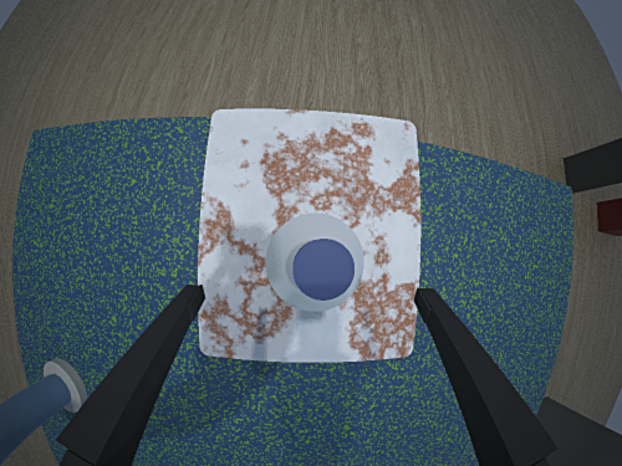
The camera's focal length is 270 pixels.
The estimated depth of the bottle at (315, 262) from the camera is 4.9 inches.
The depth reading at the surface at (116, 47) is 41.3 inches.
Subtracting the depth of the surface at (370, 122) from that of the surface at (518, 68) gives 37.5 inches.
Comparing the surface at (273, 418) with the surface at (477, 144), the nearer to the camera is the surface at (273, 418).
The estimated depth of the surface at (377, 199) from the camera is 11.3 inches.
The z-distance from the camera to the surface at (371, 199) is 11.3 inches.
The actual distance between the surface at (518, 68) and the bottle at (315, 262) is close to 87.4 inches.
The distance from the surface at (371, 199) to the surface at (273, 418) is 11.4 inches.
